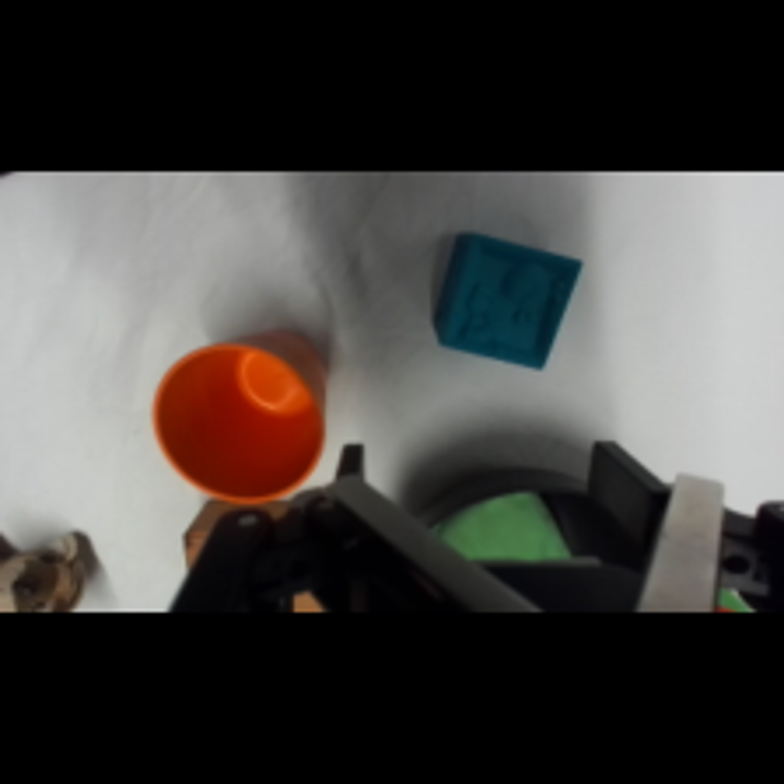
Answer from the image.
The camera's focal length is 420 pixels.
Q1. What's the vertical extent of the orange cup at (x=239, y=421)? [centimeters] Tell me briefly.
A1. In this pose, the height of the orange cup at (x=239, y=421) is 7.9 cm.

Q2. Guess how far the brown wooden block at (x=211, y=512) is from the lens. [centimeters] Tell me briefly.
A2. The distance between the lens and the brown wooden block at (x=211, y=512) is 28.4 cm.

